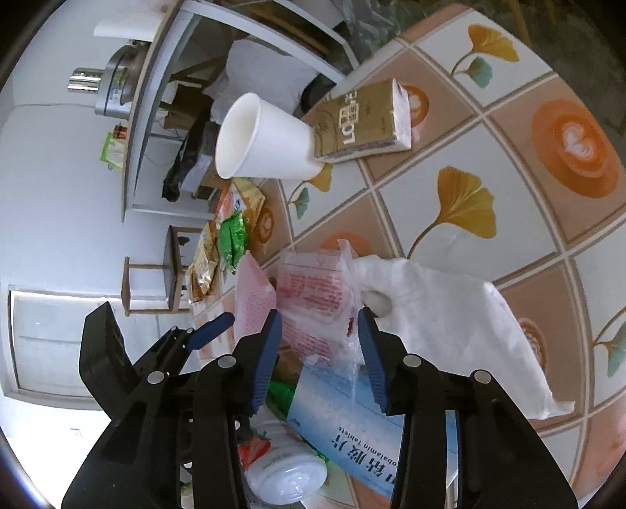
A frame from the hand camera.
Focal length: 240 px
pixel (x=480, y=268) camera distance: 4 in.
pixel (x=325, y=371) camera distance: 6 in.
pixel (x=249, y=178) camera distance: 12 in.
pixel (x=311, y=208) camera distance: 8 in.
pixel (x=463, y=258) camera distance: 5 in.
